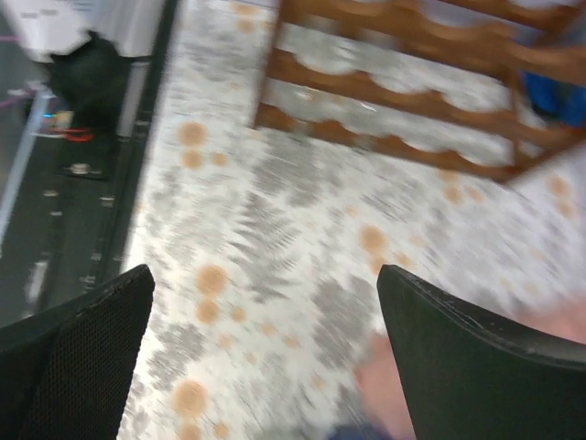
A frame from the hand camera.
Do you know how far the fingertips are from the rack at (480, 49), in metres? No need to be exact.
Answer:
Approximately 0.39 meters.
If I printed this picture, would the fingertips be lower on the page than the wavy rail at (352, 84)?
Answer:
Yes.
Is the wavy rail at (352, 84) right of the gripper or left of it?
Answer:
Right.
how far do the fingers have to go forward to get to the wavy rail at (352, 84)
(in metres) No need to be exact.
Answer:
Approximately 0.35 meters.
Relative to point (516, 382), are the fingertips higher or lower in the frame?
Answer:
Higher.
